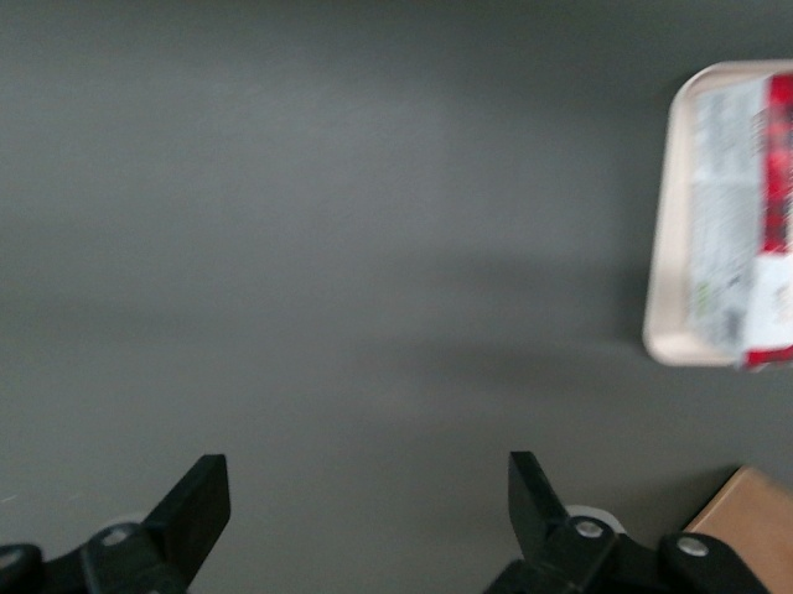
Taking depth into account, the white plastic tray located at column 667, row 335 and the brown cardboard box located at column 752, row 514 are 0.193 m apart.
